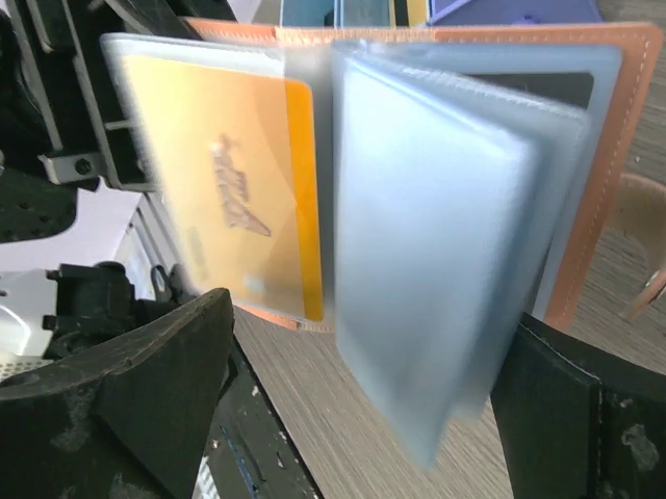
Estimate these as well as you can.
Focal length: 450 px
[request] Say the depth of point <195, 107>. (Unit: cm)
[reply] Close to 12.5 centimeters.
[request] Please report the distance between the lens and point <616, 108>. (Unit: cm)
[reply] The camera is 10.1 centimeters from point <616, 108>.
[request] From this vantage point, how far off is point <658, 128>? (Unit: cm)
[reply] Around 22.1 centimeters.
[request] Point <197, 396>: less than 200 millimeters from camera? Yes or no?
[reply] yes
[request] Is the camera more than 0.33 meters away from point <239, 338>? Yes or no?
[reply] yes
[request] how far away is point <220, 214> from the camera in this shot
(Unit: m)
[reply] I'd say 0.146 meters.
